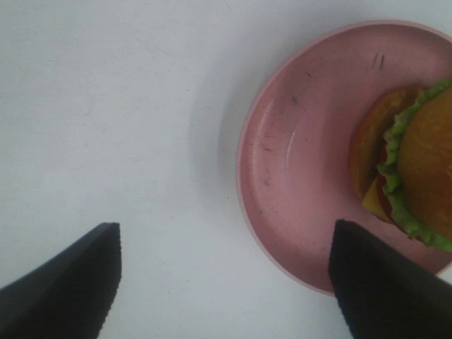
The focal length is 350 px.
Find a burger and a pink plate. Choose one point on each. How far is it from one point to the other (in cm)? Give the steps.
Burger: at (400, 144), depth ≈ 23.3 cm
Pink plate: at (295, 191), depth ≈ 26.8 cm
Difference across the image ≈ 7.0 cm
Depth difference = 26.8 − 23.3 = 3.5 cm
Distance = √(difference across the image² + depth difference²) = √(7.0² + 3.5²) = 7.8 cm
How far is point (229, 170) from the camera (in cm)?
25.9
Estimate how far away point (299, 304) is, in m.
0.280
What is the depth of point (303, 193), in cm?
27.0
